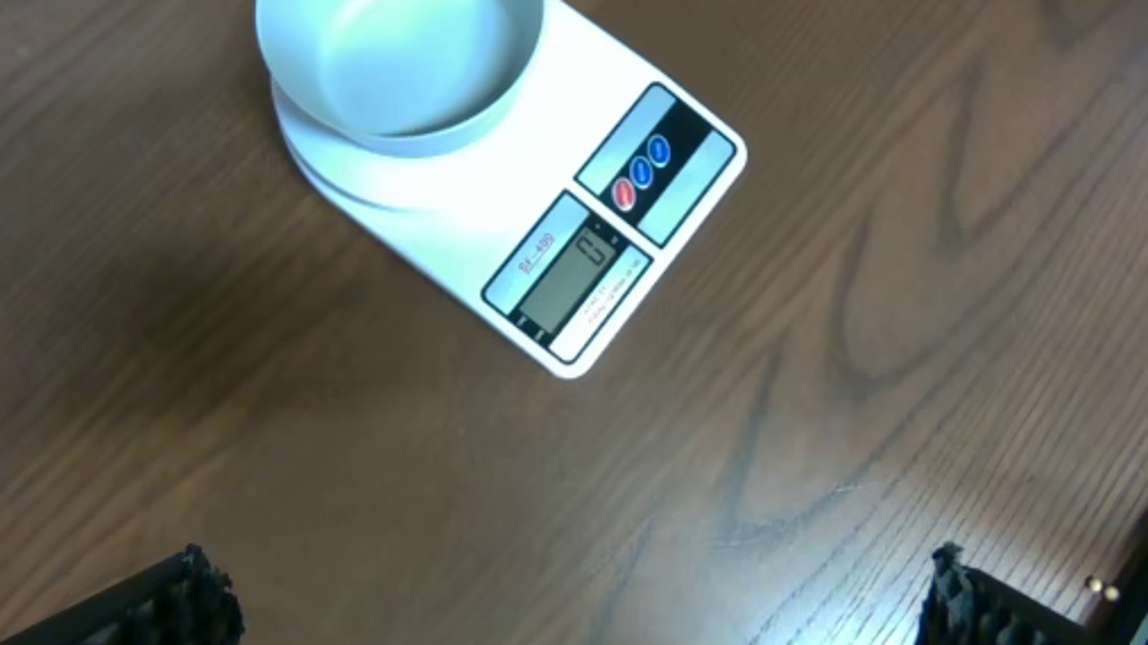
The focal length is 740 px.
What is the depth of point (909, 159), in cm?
39.2
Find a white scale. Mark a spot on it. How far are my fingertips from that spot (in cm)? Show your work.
Where the fingertips would meet: pixel (575, 606), depth ≈ 9.5 cm
White scale: pixel (544, 220), depth ≈ 35.4 cm
Forward = object depth - fingertip depth = 35.4 - 9.5 = 25.9 cm
Right of the fingertips ≈ -1.8 cm
Down from the fingertips ≈ -9.4 cm
Distance = √(forward² + right² + down²) = √(25.9² + (-1.8)² + (-9.4)²) = 27.6 cm
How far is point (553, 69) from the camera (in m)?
0.37
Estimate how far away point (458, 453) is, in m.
0.36
